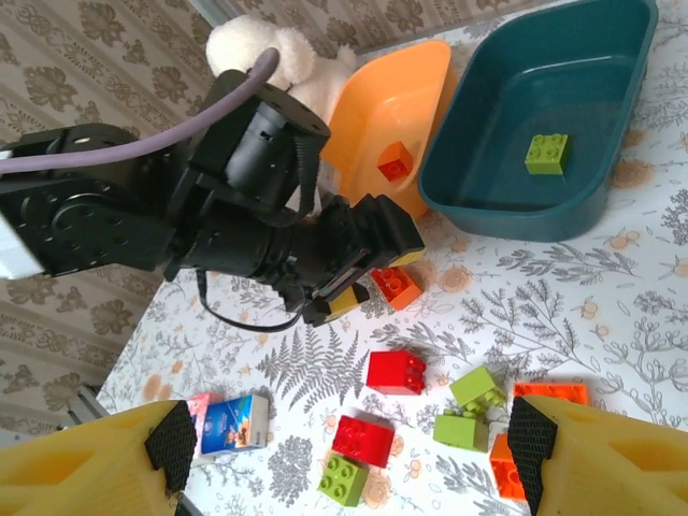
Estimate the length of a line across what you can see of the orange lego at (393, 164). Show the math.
Physical span ≈ 3.9 cm
Edges: (383, 173), (409, 152)
Span in the image = √((409 − 383)² + (173 − 152)²) = 33 px
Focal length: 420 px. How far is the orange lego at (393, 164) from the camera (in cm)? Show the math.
Distance from the camera = focal length × physical span ÷ span in the image = 420 × 3.9 ÷ 33 = 49.6 cm
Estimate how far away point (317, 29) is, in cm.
77.9
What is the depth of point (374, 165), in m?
0.556
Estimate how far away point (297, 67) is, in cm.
53.7
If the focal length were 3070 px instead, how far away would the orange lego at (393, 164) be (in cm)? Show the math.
Distance from the camera = focal length × physical span ÷ span in the image = 3070 × 3.9 ÷ 33 = 362.8 cm
